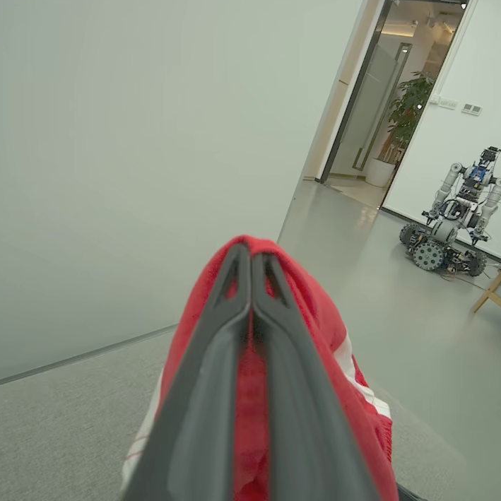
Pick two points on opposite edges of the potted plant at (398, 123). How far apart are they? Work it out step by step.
True size ≈ 140.1 cm
Edge pixels: (372, 184), (422, 72)
Size in pixels = √((422 - 372)² + (184 - 72)²) = 123 px
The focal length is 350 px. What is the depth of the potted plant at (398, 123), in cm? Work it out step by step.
Distance = focal length × true size / size in pixels = 350 × 140.1 / 123 = 398.7 cm
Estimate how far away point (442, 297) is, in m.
2.341
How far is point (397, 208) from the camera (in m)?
3.950
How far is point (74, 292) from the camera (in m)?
0.780
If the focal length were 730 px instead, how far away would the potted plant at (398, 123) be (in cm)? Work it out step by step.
Distance = focal length × true size / size in pixels = 730 × 140.1 / 123 = 831.5 cm
